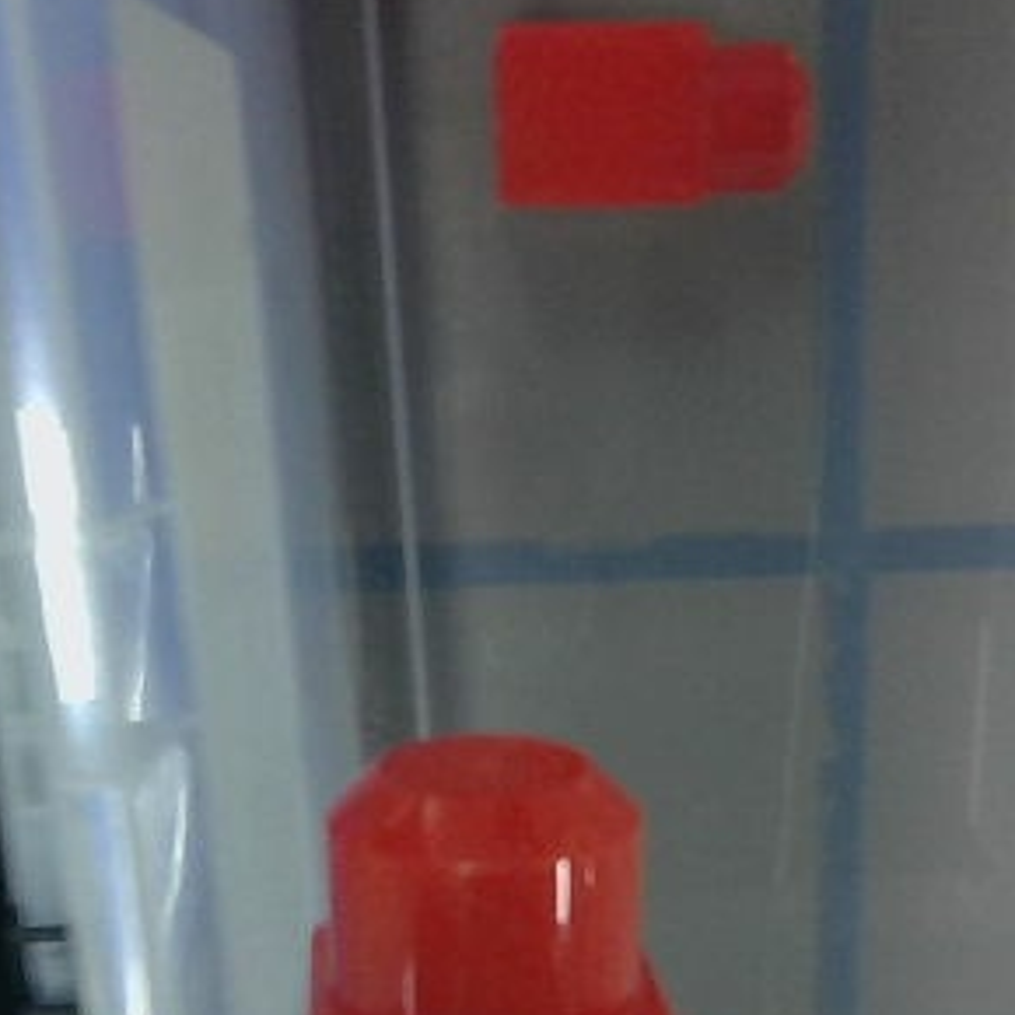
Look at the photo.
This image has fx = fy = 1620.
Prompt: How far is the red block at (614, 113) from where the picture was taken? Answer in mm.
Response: Roughly 291mm

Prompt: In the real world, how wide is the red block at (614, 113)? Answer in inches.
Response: Roughly 1.2in

